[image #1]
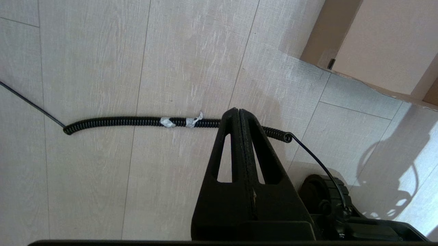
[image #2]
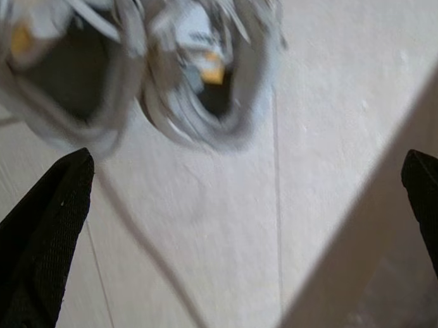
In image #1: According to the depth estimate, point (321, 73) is 0.491 metres from the camera.
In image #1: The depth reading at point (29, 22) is 0.439 metres.
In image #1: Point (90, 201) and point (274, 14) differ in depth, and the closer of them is point (274, 14).
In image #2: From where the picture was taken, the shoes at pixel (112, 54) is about 0.326 metres away.
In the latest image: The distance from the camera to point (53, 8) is 0.303 metres.
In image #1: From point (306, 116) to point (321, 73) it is 0.103 metres.
